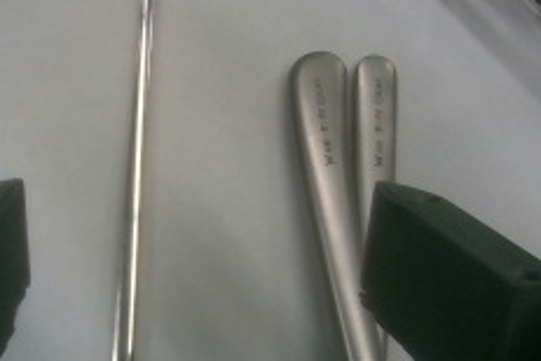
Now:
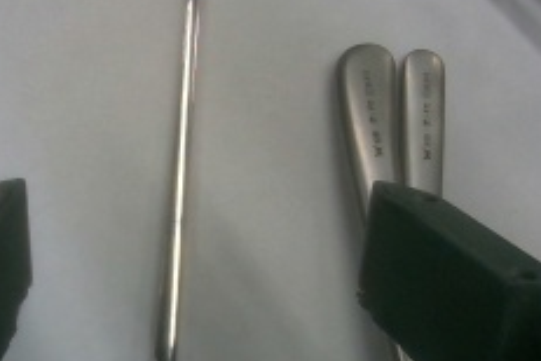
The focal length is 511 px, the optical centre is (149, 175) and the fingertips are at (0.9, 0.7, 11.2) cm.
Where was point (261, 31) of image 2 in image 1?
[214, 43]
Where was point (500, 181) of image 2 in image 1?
[452, 184]
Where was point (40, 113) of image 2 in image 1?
out of view
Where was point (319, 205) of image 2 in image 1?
[273, 214]
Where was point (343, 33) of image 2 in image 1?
[295, 42]
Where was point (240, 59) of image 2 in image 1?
[193, 72]
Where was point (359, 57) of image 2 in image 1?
[311, 65]
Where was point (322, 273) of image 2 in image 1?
[276, 280]
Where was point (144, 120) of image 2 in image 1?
[99, 135]
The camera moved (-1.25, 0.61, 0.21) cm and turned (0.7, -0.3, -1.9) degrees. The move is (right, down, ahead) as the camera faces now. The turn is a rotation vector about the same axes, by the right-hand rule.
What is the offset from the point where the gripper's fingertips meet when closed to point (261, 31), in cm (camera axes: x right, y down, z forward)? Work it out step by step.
Match in image 1: (214, 43)
Lens distortion: small
Without the rotation = (214, 43) rotated by (-0.7, 0.3, 1.9) degrees = (221, 52)
Disparity in x = 221 - 261 = -40 px
Pixels from centre = 221 - 149 = 72 px
Depth = (focal length × move right - pixels from centre × move ahead) / disparity = (511 × (-1.25) - 72 × 0.21) / (-40) = (-638.75 - 15.12) / (-40) = -653.87 / (-40) = 16.3 cm
Right of the camera = (x - centre x) × depth / focal length = (261 - 149) × 16.3 / 511 = 3.6 cm
Down from the camera = (y - centre y) × depth / focal length = (31 - 175) × 16.3 / 511 = -4.6 cm
From the fingertips = (right, down, depth) - fingertips = (3.6, -4.6, 16.3) - (0.9, 0.7, 11.2) = (2.7, -5.3, 5.1) cm
Would closing now pinch that exact spot? no
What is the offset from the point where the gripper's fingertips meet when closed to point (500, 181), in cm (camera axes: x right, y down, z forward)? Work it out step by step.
Match in image 1: (452, 184)
Lens distortion: small
Without the rotation = (452, 184) rotated by (-0.7, 0.3, 1.9) degrees = (455, 200)
Disparity in x = 455 - 500 = -45 px
Pixels from centre = 455 - 149 = 306 px
Depth = (focal length × move right - pixels from centre × move ahead) / disparity = (511 × (-1.25) - 306 × 0.21) / (-45) = (-638.75 - 64.26) / (-45) = -703.01 / (-45) = 15.6 cm
Right of the camera = (x - centre x) × depth / focal length = (500 - 149) × 15.6 / 511 = 10.7 cm
Down from the camera = (y - centre y) × depth / focal length = (181 - 175) × 15.6 / 511 = 0.2 cm
From the fingertips = (right, down, depth) - fingertips = (10.7, 0.2, 15.6) - (0.9, 0.7, 11.2) = (9.8, -0.5, 4.4) cm
Would closing now pinch that exact spot? no
